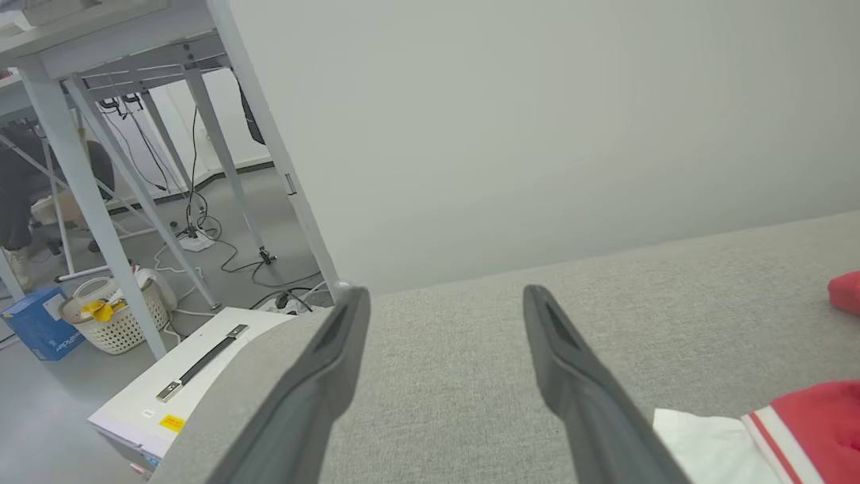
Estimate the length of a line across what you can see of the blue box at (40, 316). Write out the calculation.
Real span ≈ 19.8 cm
Opposite edges: (26, 295), (66, 354)
Span in pixels = √((66 − 26)² + (354 − 295)²) = 71 px
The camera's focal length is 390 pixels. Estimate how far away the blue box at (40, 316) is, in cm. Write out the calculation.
Distance from the camera = focal length × real span / span in pixels = 390 × 19.8 / 71 = 108.8 cm
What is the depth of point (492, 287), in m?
0.379
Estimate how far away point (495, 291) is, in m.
0.367
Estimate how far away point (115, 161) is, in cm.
97.3
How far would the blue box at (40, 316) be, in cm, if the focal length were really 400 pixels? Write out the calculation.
Distance from the camera = focal length × real span / span in pixels = 400 × 19.8 / 71 = 111.5 cm
